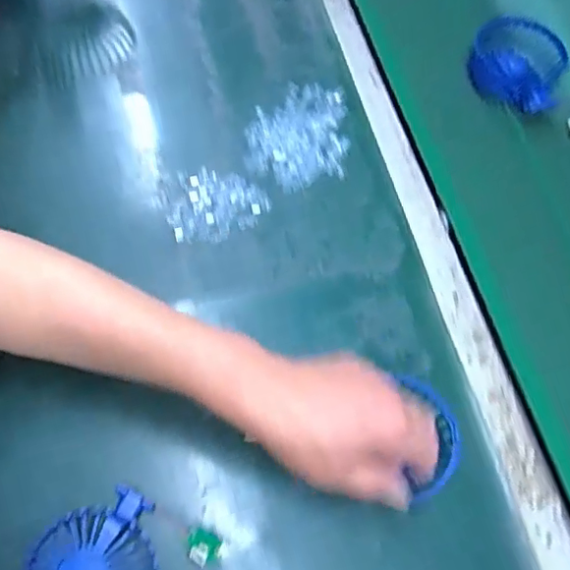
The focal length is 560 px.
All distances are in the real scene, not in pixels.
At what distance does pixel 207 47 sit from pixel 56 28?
0.538 feet

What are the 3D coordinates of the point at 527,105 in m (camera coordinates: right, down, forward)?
(0.226, -0.164, 0.579)

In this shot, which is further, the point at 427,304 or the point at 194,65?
the point at 194,65

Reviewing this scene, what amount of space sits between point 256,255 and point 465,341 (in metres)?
0.184

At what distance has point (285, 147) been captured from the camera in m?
0.524

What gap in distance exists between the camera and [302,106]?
54.9cm

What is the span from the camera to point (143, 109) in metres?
0.542

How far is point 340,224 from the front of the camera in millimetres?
497

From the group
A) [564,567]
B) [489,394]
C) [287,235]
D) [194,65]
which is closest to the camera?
[564,567]

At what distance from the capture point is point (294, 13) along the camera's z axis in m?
0.618

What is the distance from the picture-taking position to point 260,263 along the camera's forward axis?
18.82 inches

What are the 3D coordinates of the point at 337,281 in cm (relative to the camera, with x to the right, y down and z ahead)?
(4.3, -0.1, 47.3)

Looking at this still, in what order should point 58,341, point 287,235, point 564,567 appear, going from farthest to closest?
point 287,235
point 564,567
point 58,341

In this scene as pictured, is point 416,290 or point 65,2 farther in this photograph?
point 65,2

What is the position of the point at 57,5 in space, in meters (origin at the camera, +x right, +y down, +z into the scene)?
(-0.236, -0.284, 0.607)

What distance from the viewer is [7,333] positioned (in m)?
0.339

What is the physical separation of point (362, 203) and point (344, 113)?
0.103 metres

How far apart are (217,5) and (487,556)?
0.565 meters

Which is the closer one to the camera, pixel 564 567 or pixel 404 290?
pixel 564 567

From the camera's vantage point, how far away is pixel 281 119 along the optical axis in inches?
21.17

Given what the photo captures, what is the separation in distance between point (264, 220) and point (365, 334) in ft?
0.428

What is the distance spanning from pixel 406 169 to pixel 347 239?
0.281ft

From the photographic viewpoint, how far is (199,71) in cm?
56.1
